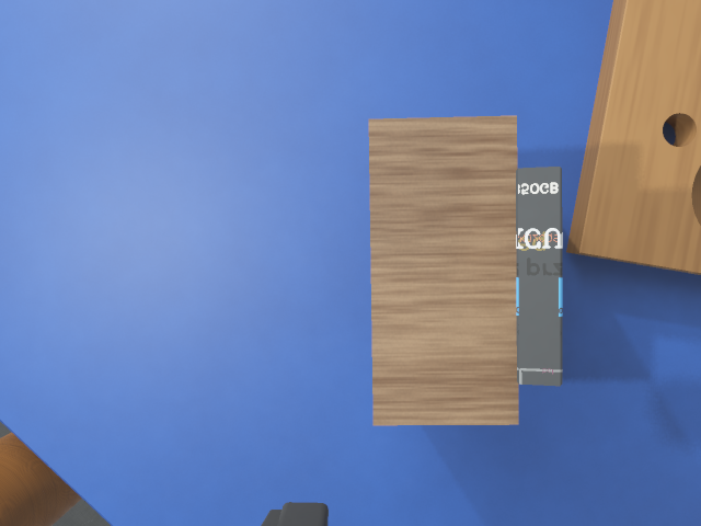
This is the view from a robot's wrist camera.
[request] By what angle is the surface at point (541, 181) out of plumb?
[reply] 76 deg
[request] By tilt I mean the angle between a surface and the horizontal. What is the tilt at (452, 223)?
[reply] 0 deg
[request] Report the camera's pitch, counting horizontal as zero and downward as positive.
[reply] 87 deg
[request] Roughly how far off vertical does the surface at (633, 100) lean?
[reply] 90 deg
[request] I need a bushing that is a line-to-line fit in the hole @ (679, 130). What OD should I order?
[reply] 1.4 centimetres
